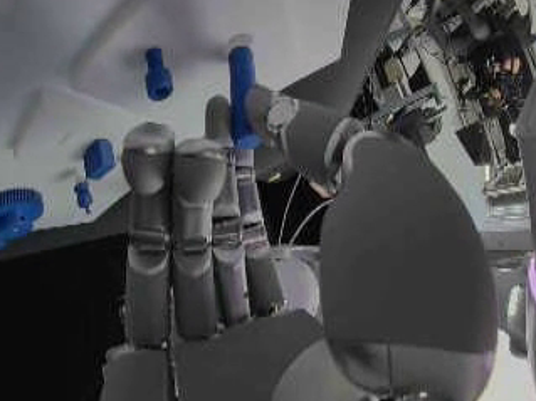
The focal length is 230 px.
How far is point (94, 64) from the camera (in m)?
0.079
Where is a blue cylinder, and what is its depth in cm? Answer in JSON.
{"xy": [157, 81], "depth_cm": 9.1}
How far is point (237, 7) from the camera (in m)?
0.104
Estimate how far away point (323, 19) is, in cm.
15.2
